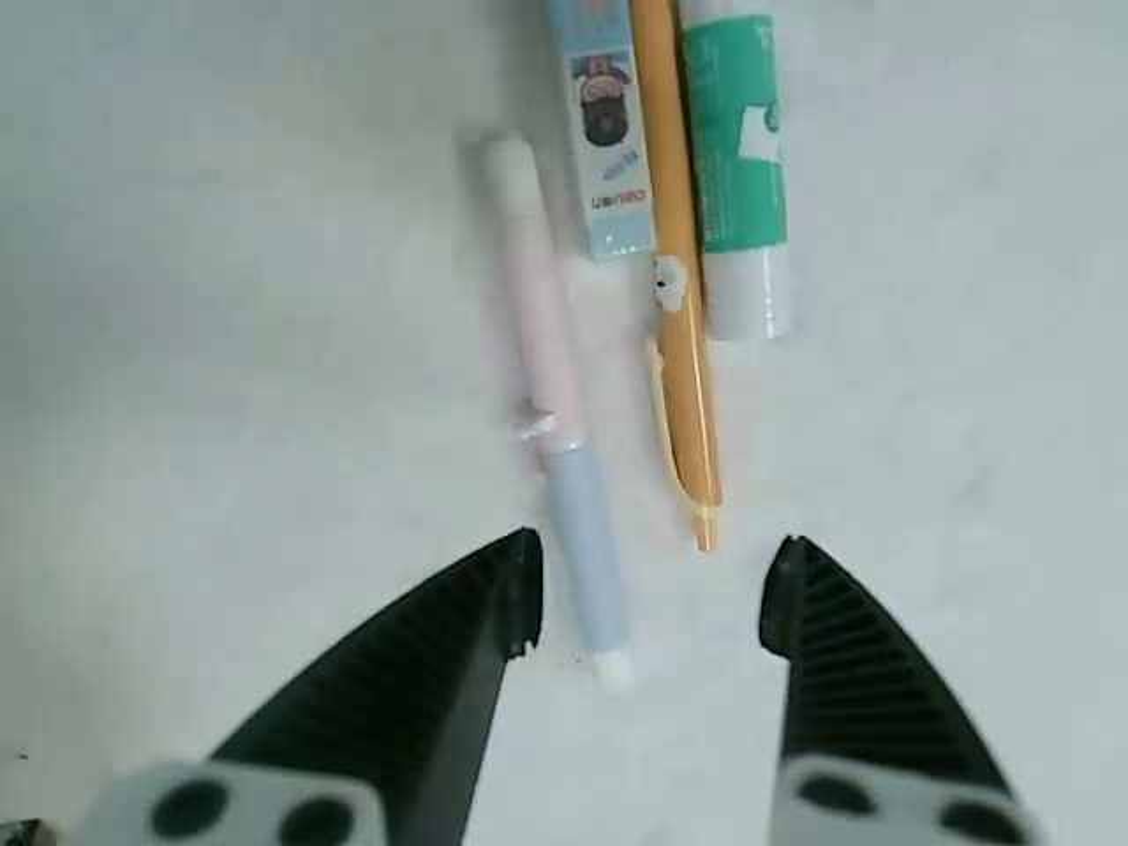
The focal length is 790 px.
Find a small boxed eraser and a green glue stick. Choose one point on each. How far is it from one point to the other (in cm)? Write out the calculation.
Small boxed eraser: pixel (617, 210), depth ≈ 18.3 cm
Green glue stick: pixel (730, 34), depth ≈ 17.6 cm
Difference in the image plane ≈ 4.4 cm
Depth difference = 18.3 - 17.6 = 0.7 cm
Total distance = √(difference in the image plane² + depth difference²) = √(4.4² + 0.7²) = 4.5 cm
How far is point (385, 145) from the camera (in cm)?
18.6
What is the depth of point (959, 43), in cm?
20.3
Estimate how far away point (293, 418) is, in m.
0.197
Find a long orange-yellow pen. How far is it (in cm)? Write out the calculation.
Position in the image: (682, 379)
Opposite edges: (657, 277), (701, 273)
Span in the image = √((701 - 657)² + (277 - 273)²) = 44 px
True span ≈ 1.1 cm
Distance from the camera = focal length · true span / span in the image = 790 · 1.1 / 44 = 19.8 cm
